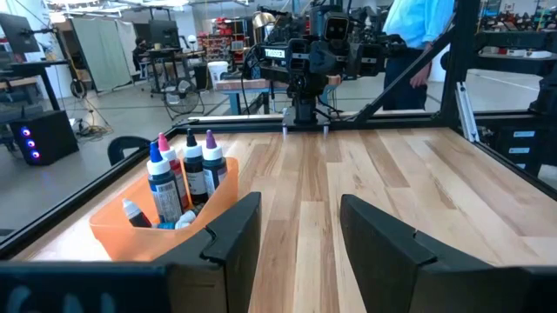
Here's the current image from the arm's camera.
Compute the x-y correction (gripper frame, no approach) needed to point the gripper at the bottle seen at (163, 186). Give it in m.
0.167 m left and 0.106 m down
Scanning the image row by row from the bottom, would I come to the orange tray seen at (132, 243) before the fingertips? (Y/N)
Y
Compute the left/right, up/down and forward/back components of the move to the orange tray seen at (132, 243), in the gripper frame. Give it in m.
0.170 m left, 0.133 m down and 0.155 m forward
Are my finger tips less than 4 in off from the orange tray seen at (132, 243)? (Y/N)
N
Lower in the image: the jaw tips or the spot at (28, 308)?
The spot at (28, 308)
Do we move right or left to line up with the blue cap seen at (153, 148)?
Left
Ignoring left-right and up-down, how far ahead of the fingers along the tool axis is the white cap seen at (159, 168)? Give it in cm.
24.4 cm
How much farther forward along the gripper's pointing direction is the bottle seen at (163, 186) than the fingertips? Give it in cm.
24.1 cm
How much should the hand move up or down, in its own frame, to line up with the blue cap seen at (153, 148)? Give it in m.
0.056 m down
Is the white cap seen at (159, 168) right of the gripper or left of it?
Left
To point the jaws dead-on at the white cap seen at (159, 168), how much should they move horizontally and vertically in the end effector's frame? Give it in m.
0.169 m left and 0.081 m down
